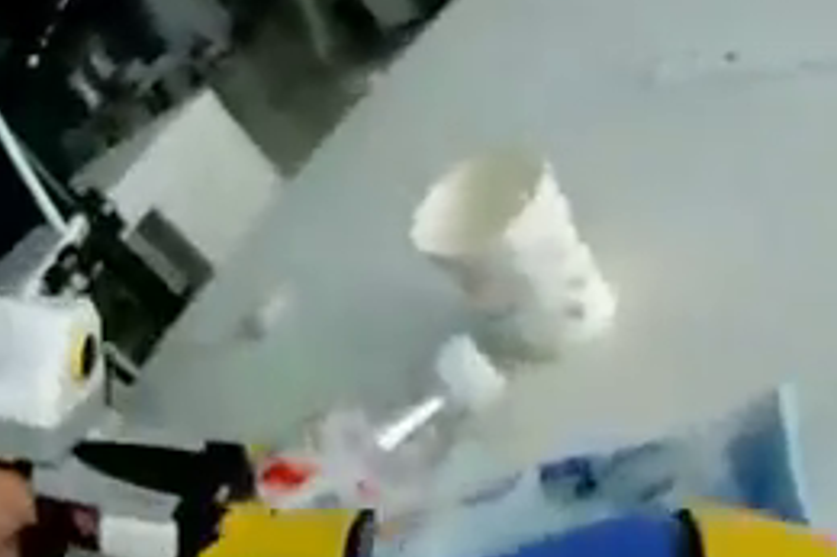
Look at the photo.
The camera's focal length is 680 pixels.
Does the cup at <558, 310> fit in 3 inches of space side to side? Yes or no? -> yes
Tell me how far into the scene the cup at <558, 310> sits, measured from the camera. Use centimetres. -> It's about 29.7 centimetres away.
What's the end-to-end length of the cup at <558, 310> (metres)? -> I'd put the cup at <558, 310> at 0.101 metres.
